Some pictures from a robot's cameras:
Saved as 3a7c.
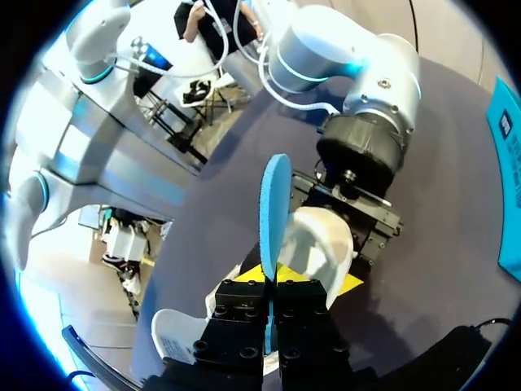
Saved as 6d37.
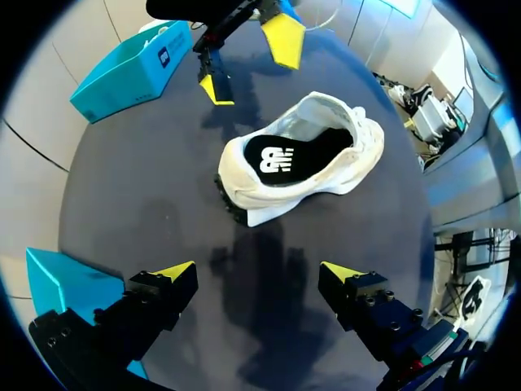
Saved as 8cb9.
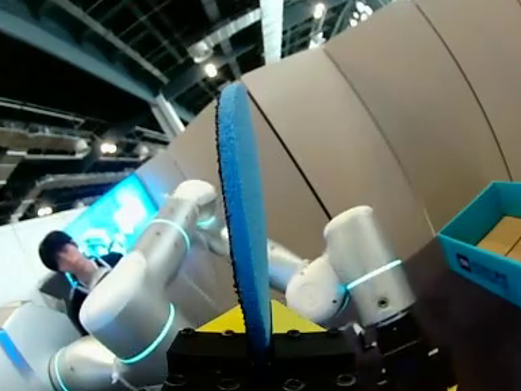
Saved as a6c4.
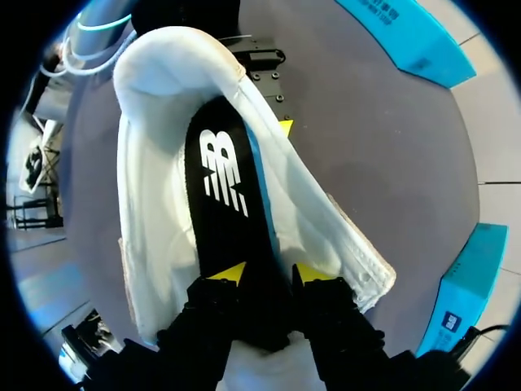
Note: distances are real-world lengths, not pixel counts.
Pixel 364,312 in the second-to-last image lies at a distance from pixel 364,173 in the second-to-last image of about 152.5 centimetres.
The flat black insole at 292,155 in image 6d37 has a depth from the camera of 20.4 centimetres.
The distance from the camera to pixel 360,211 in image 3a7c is 14.9 centimetres.
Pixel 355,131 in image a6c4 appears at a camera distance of 16.1 centimetres.
